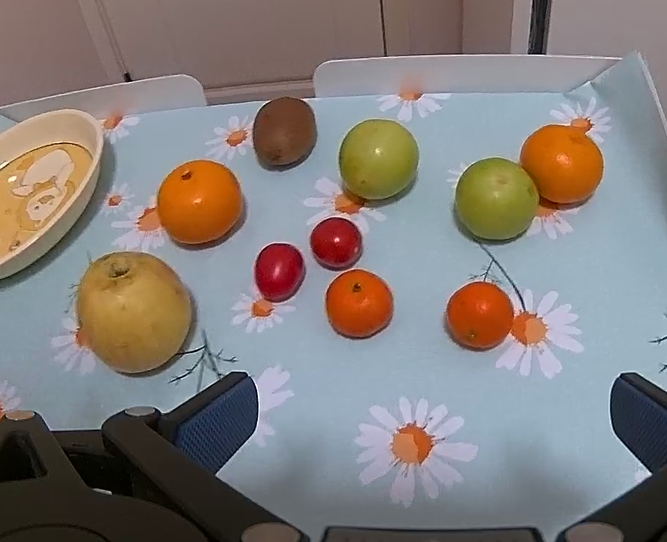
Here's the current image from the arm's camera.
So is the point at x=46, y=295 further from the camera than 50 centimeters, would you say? no
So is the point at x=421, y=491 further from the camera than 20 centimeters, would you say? yes
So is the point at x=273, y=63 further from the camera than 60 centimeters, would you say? yes
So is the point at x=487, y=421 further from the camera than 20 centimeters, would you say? yes
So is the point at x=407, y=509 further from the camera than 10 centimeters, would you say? yes
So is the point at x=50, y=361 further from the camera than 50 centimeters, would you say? no
